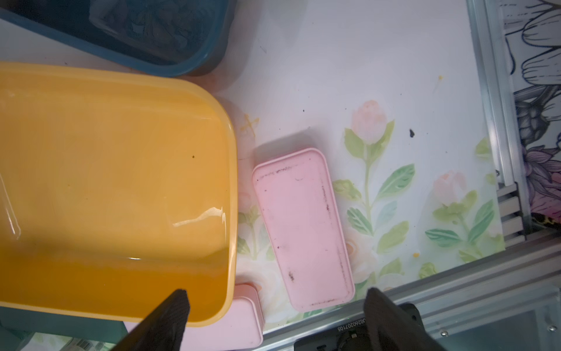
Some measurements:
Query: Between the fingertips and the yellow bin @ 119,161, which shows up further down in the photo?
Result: The fingertips
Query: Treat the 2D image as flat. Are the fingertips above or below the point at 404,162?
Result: Below
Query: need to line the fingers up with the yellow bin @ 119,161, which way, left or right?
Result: Left
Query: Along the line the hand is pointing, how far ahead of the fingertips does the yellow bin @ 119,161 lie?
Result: 17.2 cm
